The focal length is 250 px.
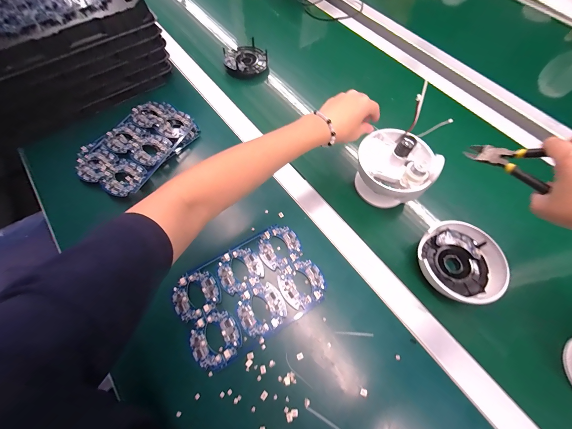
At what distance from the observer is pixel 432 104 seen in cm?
57.3

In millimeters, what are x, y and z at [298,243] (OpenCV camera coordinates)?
(19, 45, 391)

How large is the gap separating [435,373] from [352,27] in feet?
2.62

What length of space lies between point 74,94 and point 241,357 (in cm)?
55.6

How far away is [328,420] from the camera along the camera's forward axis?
0.30m

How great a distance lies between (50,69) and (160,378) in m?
0.52

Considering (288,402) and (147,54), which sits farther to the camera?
(147,54)

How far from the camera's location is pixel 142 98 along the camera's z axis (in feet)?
1.78

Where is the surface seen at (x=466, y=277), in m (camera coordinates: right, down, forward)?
(0.270, 0.094, 0.373)

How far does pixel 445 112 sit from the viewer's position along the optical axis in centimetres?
56.6

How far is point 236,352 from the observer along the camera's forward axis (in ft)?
1.08

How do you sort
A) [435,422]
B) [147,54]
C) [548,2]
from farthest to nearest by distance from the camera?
[548,2]
[147,54]
[435,422]

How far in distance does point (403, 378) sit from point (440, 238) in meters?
0.21

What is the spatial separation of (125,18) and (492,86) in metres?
0.77

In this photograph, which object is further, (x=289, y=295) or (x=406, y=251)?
(x=406, y=251)

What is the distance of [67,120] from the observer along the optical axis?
498mm

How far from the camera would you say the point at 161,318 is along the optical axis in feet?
1.14

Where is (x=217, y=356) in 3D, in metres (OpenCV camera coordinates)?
(-0.088, 0.184, 0.322)

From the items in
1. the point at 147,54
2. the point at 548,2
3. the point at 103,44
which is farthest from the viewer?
the point at 548,2

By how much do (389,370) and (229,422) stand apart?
0.21 m

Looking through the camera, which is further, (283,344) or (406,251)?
(406,251)

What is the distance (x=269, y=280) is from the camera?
0.37 meters

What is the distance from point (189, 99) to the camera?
1.907 ft
